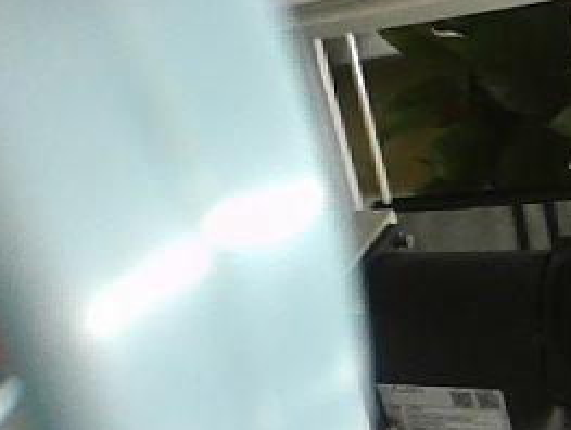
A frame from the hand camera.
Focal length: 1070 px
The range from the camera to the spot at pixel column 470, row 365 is 46.2 cm.
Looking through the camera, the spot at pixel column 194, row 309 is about 5.6 cm away.
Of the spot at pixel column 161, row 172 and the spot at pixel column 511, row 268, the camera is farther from the spot at pixel column 511, row 268.
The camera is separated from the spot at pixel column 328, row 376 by 6.3 cm.
